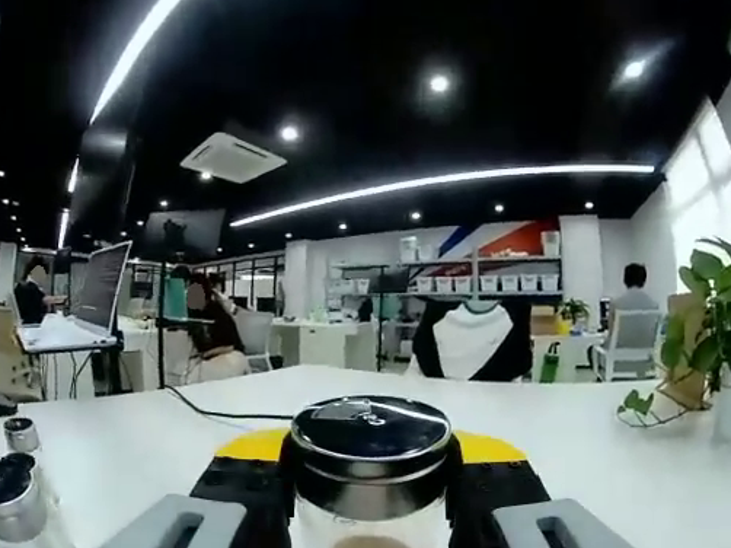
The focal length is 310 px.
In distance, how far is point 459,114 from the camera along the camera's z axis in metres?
2.71

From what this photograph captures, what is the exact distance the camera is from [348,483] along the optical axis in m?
0.08

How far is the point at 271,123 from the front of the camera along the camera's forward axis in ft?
9.19

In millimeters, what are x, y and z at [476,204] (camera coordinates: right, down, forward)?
(1913, -1219, 4992)

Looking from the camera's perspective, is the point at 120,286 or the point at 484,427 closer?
the point at 484,427

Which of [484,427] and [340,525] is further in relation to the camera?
[484,427]

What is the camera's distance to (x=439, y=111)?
2.69 metres

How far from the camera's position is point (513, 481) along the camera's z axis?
2.41 inches

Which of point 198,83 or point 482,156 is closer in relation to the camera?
point 198,83

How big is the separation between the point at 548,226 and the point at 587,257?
850mm

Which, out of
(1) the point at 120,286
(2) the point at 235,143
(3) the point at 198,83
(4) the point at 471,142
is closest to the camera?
(1) the point at 120,286

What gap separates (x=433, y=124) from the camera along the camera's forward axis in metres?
2.93

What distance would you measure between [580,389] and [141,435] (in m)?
0.98

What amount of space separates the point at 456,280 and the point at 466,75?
3.35 meters

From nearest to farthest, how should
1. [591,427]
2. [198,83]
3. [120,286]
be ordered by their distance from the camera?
[591,427] < [120,286] < [198,83]

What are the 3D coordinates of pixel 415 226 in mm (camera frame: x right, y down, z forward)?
(944, -902, 5728)

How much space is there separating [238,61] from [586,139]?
3.65m

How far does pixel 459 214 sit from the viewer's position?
532.4cm

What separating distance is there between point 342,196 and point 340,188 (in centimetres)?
38.6

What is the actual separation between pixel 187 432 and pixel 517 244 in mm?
5086

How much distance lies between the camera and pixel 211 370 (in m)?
1.77

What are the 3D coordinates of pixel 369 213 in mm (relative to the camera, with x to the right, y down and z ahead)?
(63, -1100, 5521)

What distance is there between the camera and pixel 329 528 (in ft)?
0.25
